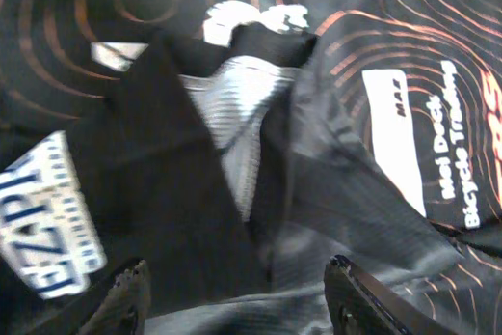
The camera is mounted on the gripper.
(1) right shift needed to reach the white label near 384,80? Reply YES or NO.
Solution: YES.
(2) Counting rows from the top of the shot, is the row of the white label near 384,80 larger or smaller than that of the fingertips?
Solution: Smaller.
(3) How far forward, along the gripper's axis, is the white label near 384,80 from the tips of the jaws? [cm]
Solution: ~10cm.
